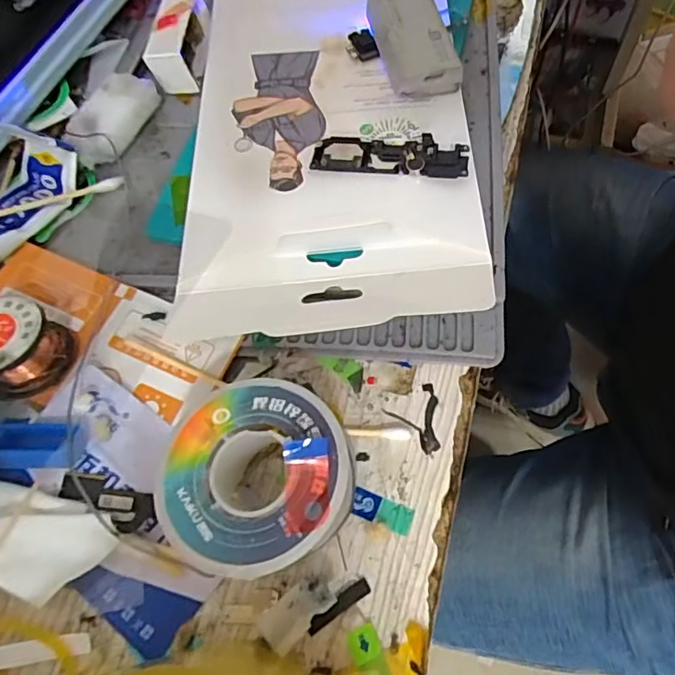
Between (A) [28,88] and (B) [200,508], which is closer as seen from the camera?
(B) [200,508]

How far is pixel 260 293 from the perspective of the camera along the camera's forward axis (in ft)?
0.68

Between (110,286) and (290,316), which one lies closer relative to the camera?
(290,316)

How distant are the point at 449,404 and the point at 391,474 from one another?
0.105ft

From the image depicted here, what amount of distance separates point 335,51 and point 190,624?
0.786 feet

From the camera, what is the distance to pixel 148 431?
206 mm

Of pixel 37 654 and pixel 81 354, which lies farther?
pixel 81 354

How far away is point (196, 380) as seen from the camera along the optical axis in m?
0.21

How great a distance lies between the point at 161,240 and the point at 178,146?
0.174ft

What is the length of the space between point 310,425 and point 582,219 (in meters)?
0.43

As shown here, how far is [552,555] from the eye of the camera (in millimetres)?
362

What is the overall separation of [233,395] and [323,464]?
0.04 metres

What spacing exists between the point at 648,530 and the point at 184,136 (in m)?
0.37

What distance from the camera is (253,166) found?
0.766 ft

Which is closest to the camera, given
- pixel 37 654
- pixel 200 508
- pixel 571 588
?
pixel 200 508

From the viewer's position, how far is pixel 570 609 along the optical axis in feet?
1.14

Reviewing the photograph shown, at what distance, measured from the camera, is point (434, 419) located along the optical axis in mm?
194

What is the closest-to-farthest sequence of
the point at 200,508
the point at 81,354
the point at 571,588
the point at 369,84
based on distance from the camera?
the point at 200,508, the point at 81,354, the point at 369,84, the point at 571,588

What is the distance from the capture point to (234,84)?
0.817ft

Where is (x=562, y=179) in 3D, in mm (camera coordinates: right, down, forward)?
(231, -162, 499)

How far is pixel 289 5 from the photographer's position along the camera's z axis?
0.883ft

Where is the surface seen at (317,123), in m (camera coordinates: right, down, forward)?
(-0.007, -0.097, 0.238)

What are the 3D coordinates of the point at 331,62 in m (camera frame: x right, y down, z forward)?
(-0.001, -0.132, 0.249)
